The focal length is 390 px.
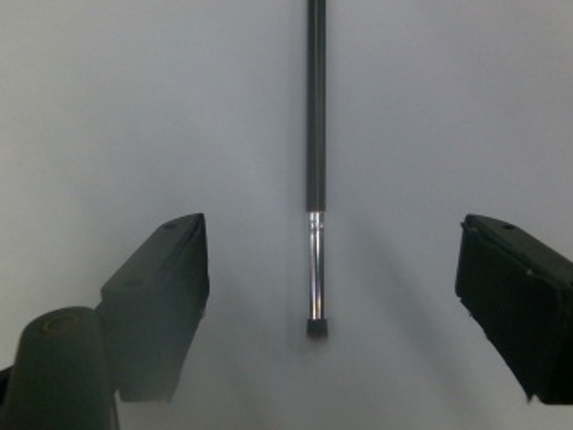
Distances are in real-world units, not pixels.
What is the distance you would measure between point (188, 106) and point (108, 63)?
3.6 cm

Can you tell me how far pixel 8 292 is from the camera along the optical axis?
0.153 meters

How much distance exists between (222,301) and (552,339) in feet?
0.371

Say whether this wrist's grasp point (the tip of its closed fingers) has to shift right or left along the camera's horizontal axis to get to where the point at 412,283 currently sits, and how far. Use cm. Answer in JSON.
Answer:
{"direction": "right", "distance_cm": 3.8}

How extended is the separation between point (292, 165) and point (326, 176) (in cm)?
1.4

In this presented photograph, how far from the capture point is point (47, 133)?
15.3cm

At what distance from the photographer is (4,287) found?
15.3 cm

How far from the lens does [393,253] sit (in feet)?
0.501

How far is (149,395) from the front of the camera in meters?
0.072

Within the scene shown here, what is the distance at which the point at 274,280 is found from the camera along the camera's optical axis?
0.153m

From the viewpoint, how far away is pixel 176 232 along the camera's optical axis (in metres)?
0.088

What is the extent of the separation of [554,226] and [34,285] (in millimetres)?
207

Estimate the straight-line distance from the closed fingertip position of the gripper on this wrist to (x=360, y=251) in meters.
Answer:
0.045

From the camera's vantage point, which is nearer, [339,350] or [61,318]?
[61,318]

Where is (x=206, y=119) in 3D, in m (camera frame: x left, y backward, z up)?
(0.031, -0.153, 0.038)

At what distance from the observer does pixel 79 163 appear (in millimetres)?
153

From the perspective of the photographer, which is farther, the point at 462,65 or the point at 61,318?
the point at 462,65

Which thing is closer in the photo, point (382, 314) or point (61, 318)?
point (61, 318)

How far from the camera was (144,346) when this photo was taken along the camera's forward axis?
0.068m

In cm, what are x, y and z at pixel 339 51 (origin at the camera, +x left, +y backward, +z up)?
(-2.1, -15.3, 6.5)

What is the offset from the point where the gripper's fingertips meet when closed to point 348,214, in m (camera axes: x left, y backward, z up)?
(-0.012, -0.041, 0.007)

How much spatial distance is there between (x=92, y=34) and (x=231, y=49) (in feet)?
0.180

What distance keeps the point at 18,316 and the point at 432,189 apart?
0.555 ft

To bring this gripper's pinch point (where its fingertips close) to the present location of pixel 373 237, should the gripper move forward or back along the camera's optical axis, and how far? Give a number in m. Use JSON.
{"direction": "forward", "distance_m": 0.041}

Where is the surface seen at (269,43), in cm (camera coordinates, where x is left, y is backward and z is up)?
(0.7, -15.3, 6.8)
